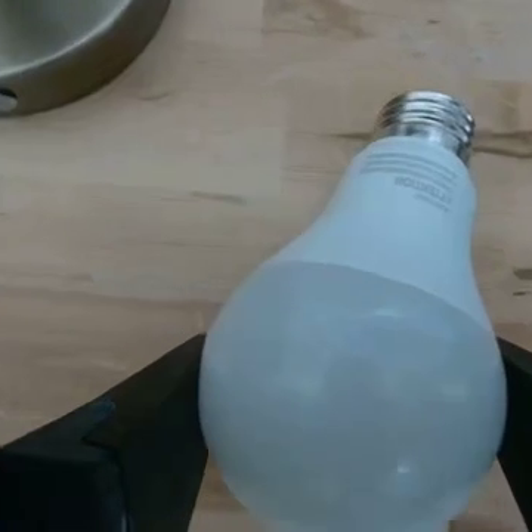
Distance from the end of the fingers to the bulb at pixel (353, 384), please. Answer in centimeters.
3.8 cm.

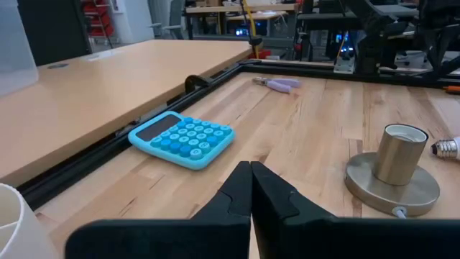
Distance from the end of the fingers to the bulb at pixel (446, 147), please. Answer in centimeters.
36.1 cm.

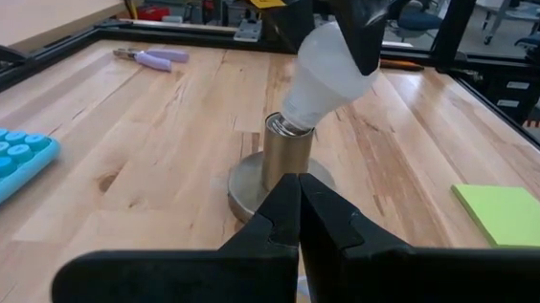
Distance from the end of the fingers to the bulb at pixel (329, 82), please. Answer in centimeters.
11.3 cm.

